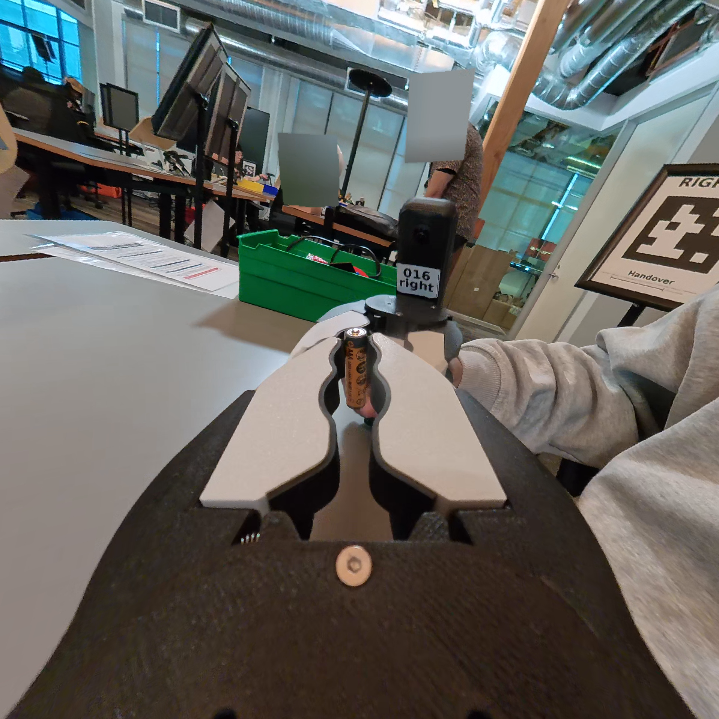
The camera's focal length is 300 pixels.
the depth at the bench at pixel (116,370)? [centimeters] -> I'd say 27.7 centimeters.
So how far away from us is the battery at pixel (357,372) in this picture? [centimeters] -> I'd estimate 14.0 centimeters.
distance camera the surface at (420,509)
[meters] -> It's roughly 0.067 meters from the lens.
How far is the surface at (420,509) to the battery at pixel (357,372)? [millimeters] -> ~79 millimeters
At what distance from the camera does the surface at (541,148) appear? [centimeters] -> That's 466.9 centimeters.
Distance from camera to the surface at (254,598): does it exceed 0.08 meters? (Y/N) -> N
